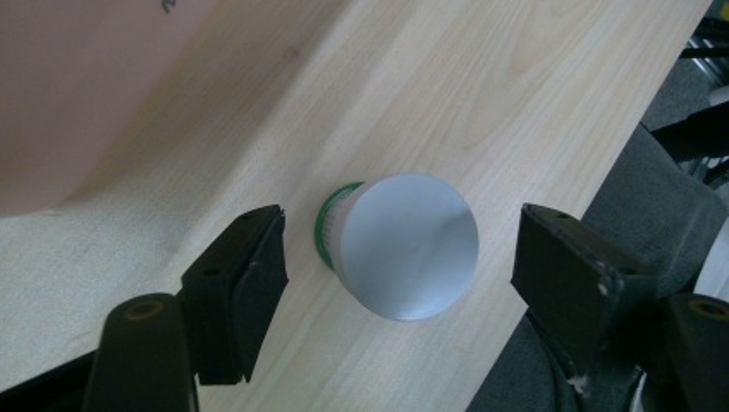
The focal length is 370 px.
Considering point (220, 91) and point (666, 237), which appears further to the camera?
point (666, 237)

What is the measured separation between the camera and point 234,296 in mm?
69

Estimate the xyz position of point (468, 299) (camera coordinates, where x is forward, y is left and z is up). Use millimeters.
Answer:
(166, -46, -42)

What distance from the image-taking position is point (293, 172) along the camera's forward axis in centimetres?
14.5

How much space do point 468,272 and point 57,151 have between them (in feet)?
0.379

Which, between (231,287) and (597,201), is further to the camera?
(597,201)

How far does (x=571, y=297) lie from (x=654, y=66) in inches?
7.16

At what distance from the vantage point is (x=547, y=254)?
86mm

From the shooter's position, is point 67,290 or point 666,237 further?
point 666,237

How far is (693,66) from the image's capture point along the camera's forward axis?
1108 mm

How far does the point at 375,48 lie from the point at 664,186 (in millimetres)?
257

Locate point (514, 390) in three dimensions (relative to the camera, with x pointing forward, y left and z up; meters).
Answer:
(0.263, -0.106, -0.131)

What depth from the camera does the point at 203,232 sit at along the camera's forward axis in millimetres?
136

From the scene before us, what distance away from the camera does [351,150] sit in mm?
151

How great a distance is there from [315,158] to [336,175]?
0.011m

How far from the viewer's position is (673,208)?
0.906ft

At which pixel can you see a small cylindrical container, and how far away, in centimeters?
[404,246], 10.0 centimeters

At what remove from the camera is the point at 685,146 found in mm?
421
